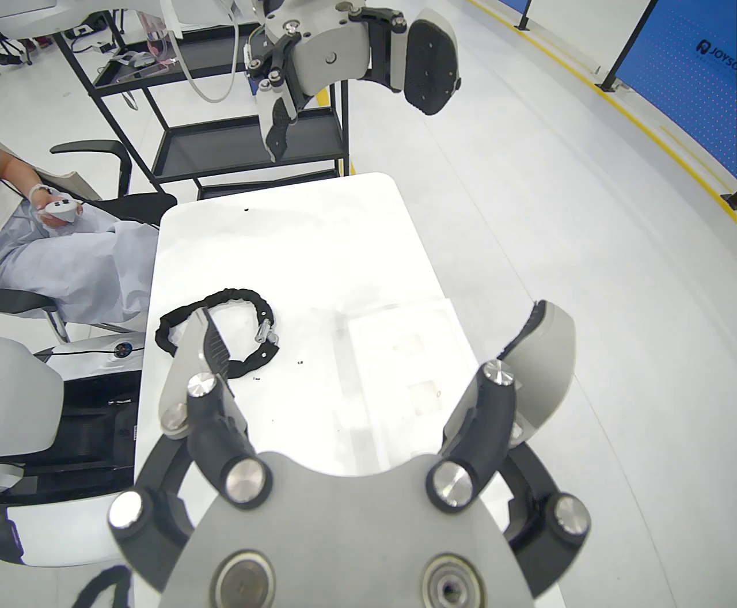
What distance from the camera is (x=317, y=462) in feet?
1.410

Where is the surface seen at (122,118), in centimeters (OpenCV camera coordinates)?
(-170.2, -124.0, 184.5)

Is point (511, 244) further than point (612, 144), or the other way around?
point (612, 144)

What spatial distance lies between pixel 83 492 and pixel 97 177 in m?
1.828

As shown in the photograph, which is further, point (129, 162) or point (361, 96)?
point (361, 96)

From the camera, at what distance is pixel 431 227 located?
4.540 feet

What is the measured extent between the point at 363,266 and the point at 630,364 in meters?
1.294

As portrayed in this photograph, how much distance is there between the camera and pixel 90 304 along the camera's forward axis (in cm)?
61.4

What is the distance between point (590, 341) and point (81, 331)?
2089 mm

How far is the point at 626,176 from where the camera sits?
1601 millimetres

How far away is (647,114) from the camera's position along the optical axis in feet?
6.196

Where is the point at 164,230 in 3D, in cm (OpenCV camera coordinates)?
(-46.1, -14.4, 63.6)

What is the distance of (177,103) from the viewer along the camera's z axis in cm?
191.1

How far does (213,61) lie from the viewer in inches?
31.23

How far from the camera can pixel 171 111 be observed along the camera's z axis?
1.863 meters

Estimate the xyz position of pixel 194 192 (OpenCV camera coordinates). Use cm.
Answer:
(-90.7, -54.4, 148.1)

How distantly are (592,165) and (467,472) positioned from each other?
7.525 feet

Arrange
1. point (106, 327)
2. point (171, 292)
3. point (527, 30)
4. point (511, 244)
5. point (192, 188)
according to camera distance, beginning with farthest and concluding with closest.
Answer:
point (527, 30) → point (192, 188) → point (511, 244) → point (106, 327) → point (171, 292)

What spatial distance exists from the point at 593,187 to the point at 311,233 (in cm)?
181.9

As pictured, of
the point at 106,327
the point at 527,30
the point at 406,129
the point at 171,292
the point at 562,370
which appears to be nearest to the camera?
the point at 562,370

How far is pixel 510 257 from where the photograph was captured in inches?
51.74

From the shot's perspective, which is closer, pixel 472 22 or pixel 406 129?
pixel 406 129

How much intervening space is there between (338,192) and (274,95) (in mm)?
519
